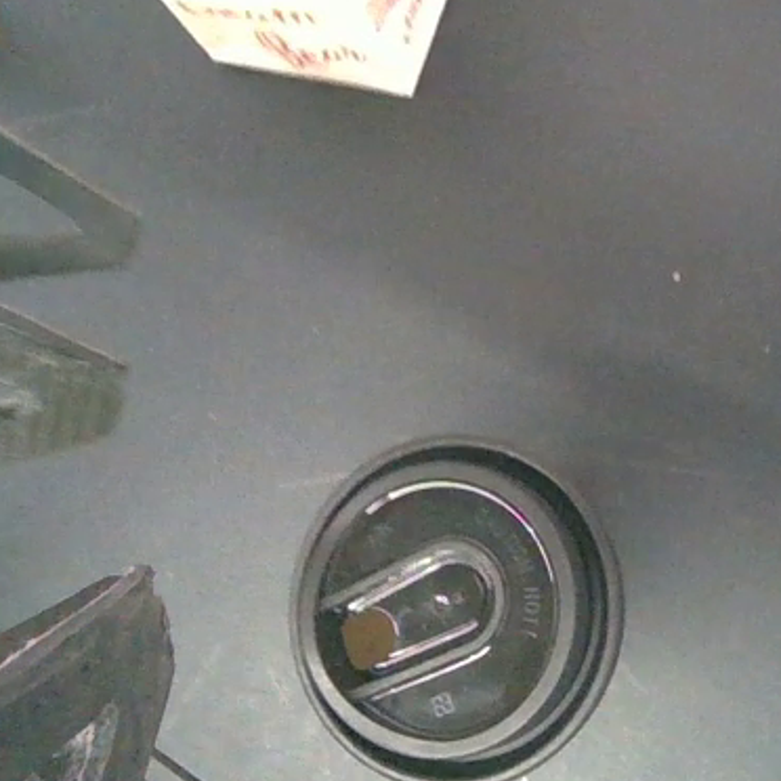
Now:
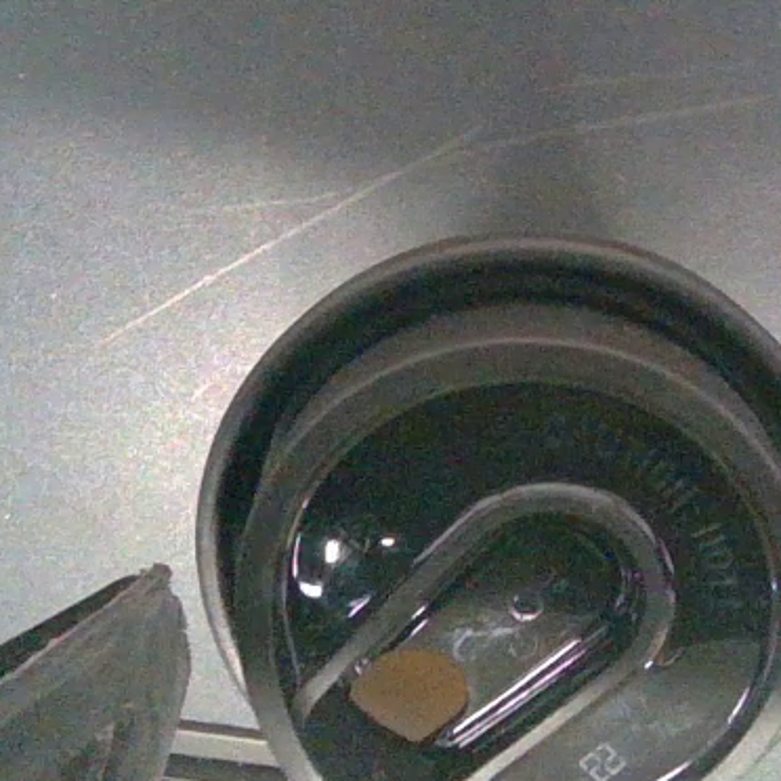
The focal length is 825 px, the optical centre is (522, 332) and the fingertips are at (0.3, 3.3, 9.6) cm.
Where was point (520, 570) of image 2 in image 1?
[443, 585]
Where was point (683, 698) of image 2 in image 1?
[494, 680]
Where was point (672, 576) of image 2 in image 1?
[508, 609]
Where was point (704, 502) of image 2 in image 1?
[534, 574]
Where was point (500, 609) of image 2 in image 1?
[427, 601]
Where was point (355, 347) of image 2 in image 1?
[414, 462]
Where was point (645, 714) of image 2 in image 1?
[473, 683]
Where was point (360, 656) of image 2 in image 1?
[356, 594]
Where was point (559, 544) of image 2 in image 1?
[465, 576]
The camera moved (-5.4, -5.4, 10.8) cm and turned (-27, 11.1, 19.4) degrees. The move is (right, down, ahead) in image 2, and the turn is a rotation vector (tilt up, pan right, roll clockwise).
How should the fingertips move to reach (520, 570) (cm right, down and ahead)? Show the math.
In image 1: (443, 585)
Lens distortion: small
Corrected for the turn = (443, 585) rotated by (27, -11.1, -19.4) degrees = (306, 235)
Disparity in y = 235 − 570 = -335 px
Pixels from centre = 235 − 332 = -97 px
Depth = (focal length × move down − pixels from centre × move ahead) ÷ disparity = (825 × (-5.4) − (-97) × 10.8) ÷ (-335) = (-4455 − (-1047.6)) ÷ (-335) = -3407.4 ÷ (-335) = 10.2 cm
Right of the camera = (x − centre x) × depth ÷ focal length = (520 − 522) × 10.2 ÷ 825 = 0.0 cm
Down from the camera = (y − centre y) × depth ÷ focal length = (570 − 332) × 10.2 ÷ 825 = 2.9 cm
Offset = (right, down, depth) − fingertips = (0.0, 2.9, 10.2) − (0.3, 3.3, 9.6) = (-0.3, -0.4, 0.6) cm
Between the fingers? maybe
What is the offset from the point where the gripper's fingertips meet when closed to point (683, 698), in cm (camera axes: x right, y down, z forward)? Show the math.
In image 1: (494, 680)
Lens distortion: small
Corrected for the turn = (494, 680) rotated by (27, -11.1, -19.4) degrees = (387, 297)
Disparity in y = 297 − 698 = -401 px
Pixels from centre = 297 − 332 = -35 px
Depth = (focal length × move down − pixels from centre × move ahead) ÷ disparity = (825 × (-5.4) − (-35) × 10.8) ÷ (-401) = (-4455 − (-378)) ÷ (-401) = -4077 ÷ (-401) = 10.2 cm
Right of the camera = (x − centre x) × depth ÷ focal length = (683 − 522) × 10.2 ÷ 825 = 2.0 cm
Down from the camera = (y − centre y) × depth ÷ focal length = (698 − 332) × 10.2 ÷ 825 = 4.5 cm
Offset = (right, down, depth) − fingertips = (2.0, 4.5, 10.2) − (0.3, 3.3, 9.6) = (1.7, 1.2, 0.6) cm
Between the fingers? maybe
